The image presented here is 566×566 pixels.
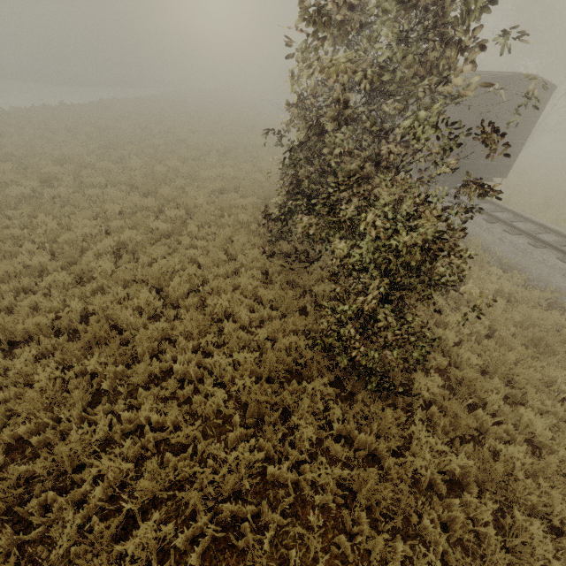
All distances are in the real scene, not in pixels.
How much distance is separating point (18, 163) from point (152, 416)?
15314 millimetres

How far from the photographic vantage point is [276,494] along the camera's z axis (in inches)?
161

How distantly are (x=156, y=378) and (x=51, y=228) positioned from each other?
23.2 feet

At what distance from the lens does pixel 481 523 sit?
160 inches

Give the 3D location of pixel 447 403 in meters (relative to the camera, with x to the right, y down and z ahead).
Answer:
(2.86, 2.10, 4.93)

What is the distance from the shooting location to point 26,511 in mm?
3592

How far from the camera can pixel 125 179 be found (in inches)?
498

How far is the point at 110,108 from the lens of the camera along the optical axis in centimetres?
2628

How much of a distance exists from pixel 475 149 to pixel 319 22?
37.8ft

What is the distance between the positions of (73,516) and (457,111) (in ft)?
54.8

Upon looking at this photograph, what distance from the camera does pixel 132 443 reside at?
14.4ft

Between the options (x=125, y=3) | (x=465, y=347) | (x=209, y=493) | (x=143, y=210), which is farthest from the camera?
(x=125, y=3)

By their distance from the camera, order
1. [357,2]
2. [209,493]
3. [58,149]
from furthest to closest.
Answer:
[58,149], [357,2], [209,493]

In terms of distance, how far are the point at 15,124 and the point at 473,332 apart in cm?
2740

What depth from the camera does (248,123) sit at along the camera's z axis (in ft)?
96.7

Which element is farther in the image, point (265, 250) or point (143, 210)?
point (143, 210)

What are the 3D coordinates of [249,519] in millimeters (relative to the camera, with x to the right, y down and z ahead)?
(-423, 3019, 3611)

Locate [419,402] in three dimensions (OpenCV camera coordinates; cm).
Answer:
(264, 231, 546)

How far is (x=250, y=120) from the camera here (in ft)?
98.2

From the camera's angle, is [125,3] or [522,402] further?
[125,3]

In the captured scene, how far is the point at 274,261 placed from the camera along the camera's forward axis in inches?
328

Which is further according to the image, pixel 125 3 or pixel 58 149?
pixel 125 3
